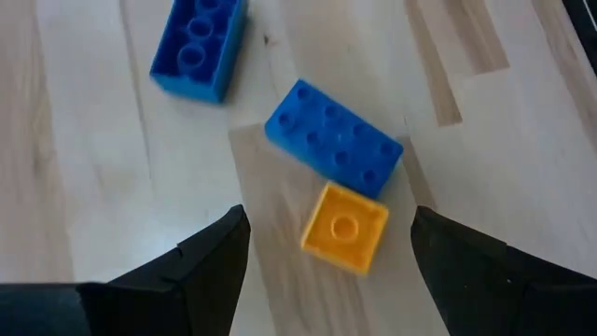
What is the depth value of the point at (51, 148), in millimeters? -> 155 mm.
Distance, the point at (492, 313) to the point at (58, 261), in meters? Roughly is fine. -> 0.18 m.
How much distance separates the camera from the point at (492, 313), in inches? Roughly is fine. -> 3 in.
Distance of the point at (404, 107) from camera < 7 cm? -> No.
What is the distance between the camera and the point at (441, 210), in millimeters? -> 168 mm.
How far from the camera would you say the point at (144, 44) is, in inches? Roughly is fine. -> 7 in.
